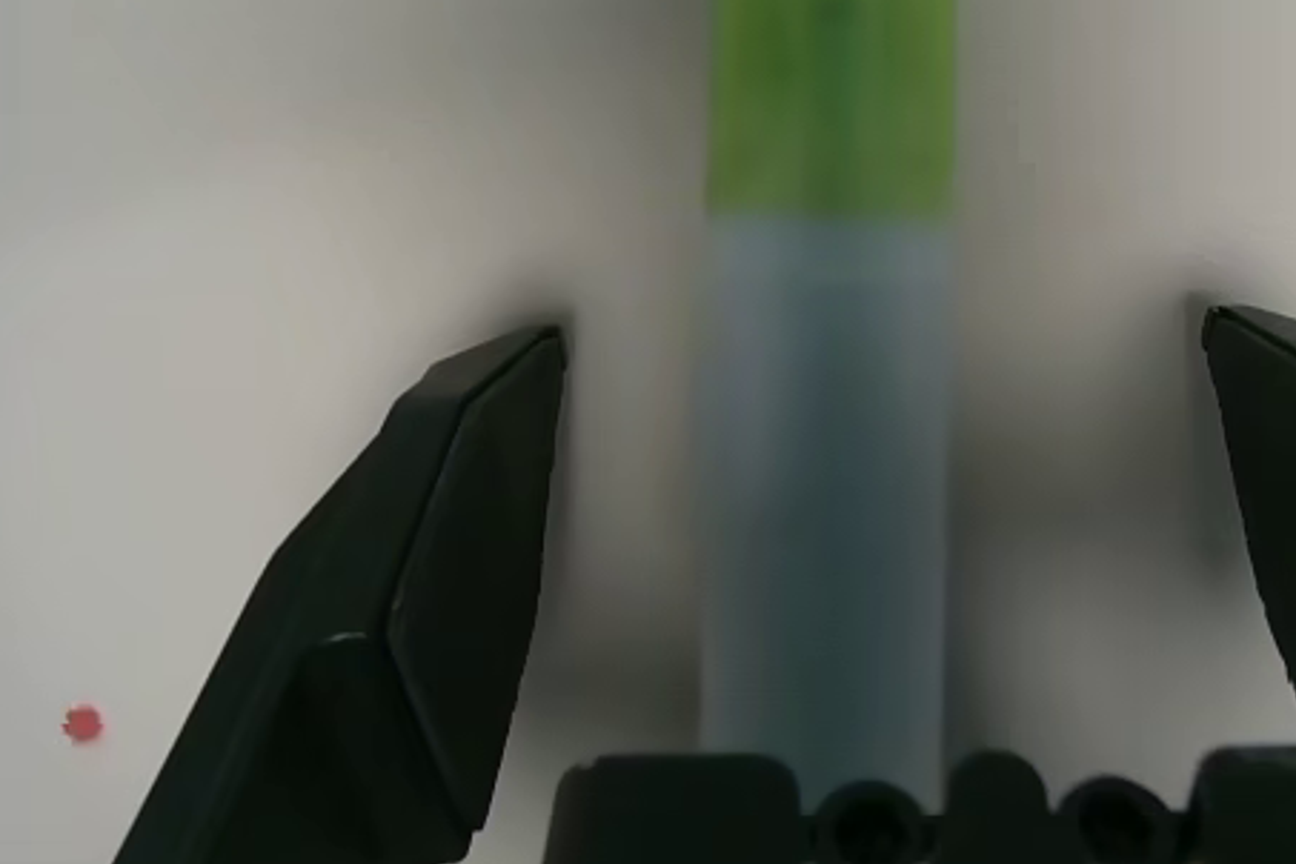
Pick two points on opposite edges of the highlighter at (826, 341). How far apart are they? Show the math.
Actual size ≈ 2.8 cm
Edge pixels: (700, 338), (952, 344)
Size in pixels = √((952 − 700)² + (344 − 338)²) = 252 px
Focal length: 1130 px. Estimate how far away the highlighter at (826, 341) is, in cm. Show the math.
Depth = focal length × actual size ÷ size in pixels = 1130 × 2.8 ÷ 252 = 12.6 cm
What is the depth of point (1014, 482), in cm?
12.5
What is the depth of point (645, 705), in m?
0.126
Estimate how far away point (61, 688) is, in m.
0.128
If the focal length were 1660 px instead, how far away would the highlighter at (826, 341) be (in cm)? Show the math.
Depth = focal length × actual size ÷ size in pixels = 1660 × 2.8 ÷ 252 = 18.4 cm
